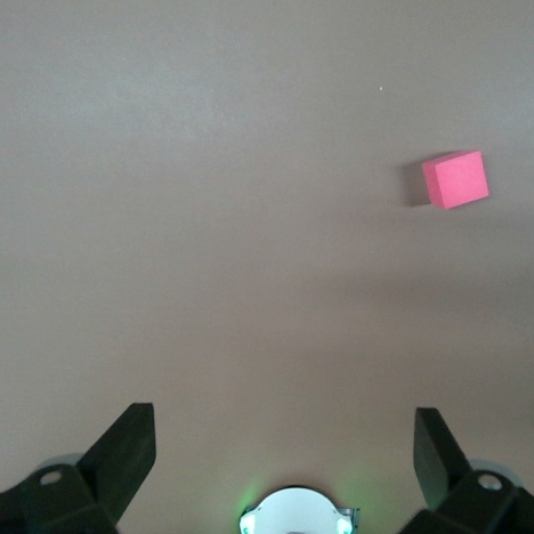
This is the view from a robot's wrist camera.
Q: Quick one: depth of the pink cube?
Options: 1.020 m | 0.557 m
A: 0.557 m
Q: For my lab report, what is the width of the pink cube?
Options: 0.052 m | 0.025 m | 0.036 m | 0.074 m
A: 0.074 m
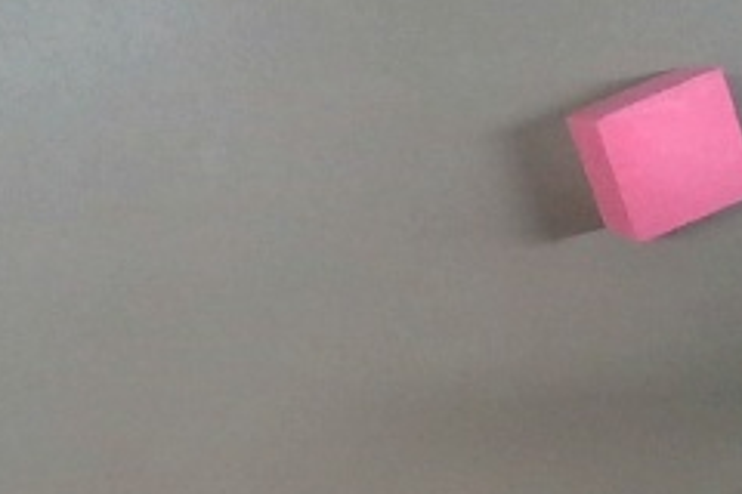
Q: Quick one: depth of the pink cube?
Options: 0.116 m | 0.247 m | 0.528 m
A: 0.528 m
